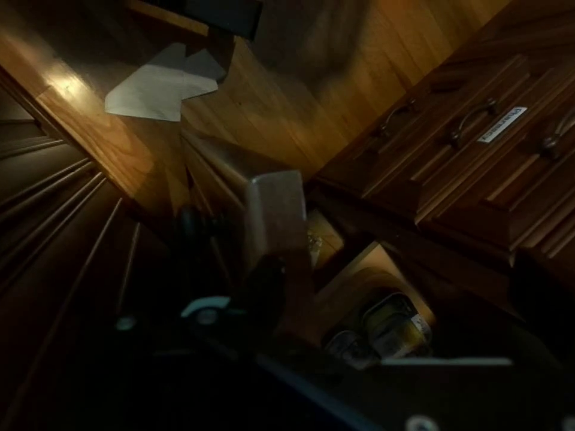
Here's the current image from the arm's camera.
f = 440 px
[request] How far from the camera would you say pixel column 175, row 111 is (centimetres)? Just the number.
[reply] 99.3
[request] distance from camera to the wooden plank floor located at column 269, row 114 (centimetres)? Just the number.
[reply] 102.4
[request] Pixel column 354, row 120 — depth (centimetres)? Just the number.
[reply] 106.6
